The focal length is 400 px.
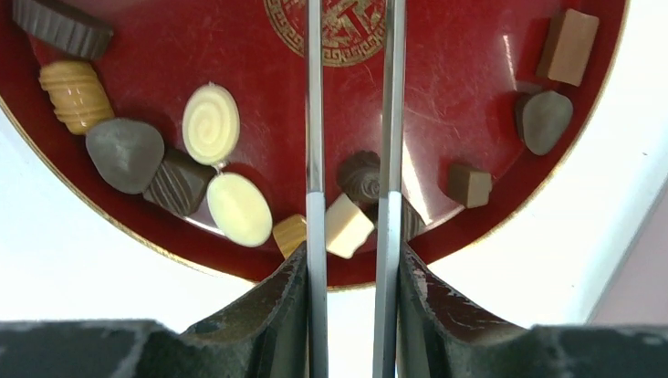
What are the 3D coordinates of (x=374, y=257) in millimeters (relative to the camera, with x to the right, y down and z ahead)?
(24, 40, 225)

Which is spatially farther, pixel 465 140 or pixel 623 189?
pixel 623 189

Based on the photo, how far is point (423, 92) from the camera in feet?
0.706

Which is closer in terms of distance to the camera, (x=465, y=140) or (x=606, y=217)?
(x=465, y=140)

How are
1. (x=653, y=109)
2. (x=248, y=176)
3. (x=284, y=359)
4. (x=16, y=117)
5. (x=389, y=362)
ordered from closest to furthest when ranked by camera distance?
(x=284, y=359)
(x=389, y=362)
(x=16, y=117)
(x=248, y=176)
(x=653, y=109)

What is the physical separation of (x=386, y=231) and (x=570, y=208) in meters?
0.199

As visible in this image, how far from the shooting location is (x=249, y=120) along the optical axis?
207mm

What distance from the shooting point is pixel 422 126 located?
0.220 metres

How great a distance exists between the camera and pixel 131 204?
0.195 meters

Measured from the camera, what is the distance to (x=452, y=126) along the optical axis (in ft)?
0.728

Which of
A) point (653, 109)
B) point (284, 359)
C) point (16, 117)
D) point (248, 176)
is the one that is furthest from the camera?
point (653, 109)

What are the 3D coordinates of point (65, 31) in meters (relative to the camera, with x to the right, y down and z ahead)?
(-0.108, -0.064, 0.167)

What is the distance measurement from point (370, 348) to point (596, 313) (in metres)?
0.167

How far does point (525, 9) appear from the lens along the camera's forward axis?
21.2 cm

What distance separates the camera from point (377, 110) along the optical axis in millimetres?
214

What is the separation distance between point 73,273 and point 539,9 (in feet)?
0.952

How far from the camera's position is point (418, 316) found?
0.081 meters

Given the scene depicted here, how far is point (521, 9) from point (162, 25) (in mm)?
186

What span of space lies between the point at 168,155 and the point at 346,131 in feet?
0.294

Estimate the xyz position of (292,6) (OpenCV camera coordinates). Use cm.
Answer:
(-2.0, -8.9, 19.6)

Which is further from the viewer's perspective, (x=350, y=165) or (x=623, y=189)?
(x=623, y=189)

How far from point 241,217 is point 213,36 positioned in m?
0.089

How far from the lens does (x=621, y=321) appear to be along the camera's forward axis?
25.1cm
